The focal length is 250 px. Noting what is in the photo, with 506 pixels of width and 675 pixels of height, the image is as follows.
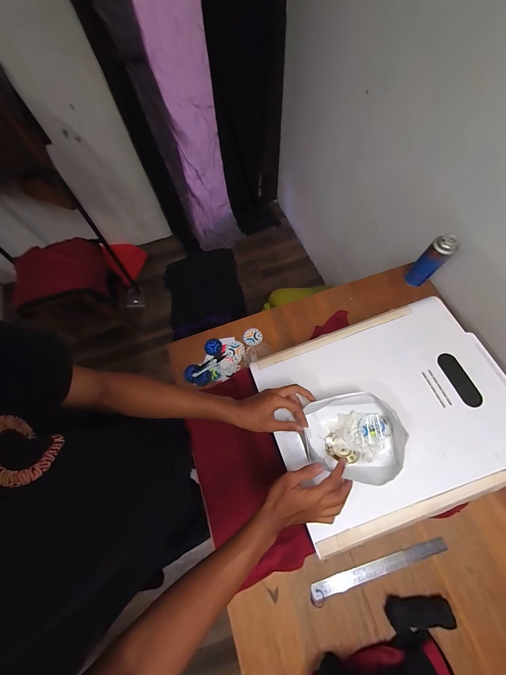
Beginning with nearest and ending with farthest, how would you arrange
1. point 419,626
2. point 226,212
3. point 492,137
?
1. point 419,626
2. point 492,137
3. point 226,212

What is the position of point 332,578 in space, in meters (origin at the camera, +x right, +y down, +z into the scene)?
(0.182, 0.553, 0.573)

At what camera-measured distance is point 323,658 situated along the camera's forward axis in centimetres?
52.8

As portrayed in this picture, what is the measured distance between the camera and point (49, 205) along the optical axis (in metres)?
1.264

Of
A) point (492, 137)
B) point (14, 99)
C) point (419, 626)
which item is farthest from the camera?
point (492, 137)

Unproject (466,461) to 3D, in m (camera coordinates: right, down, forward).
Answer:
(0.421, 0.245, 0.494)

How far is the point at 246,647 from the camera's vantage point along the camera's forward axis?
0.542 m

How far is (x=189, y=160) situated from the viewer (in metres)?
1.602

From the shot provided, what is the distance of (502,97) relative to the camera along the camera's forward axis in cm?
114.6

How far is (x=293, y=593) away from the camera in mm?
569

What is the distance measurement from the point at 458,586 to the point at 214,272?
1.210m

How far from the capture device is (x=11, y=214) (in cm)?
131.5

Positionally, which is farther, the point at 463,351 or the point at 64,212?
the point at 64,212

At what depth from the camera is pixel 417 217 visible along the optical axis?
1625mm

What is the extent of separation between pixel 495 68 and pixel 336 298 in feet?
4.251

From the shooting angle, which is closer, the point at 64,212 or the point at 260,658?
the point at 260,658

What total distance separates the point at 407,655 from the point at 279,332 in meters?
0.756

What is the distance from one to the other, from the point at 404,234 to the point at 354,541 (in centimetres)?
186.5

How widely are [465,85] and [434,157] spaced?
0.283 m

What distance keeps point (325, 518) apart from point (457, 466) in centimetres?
28.3

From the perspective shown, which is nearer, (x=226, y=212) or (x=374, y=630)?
(x=374, y=630)

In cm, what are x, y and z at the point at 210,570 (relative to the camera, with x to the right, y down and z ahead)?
(-6.3, 34.2, 36.8)

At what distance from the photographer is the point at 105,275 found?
4.853 feet
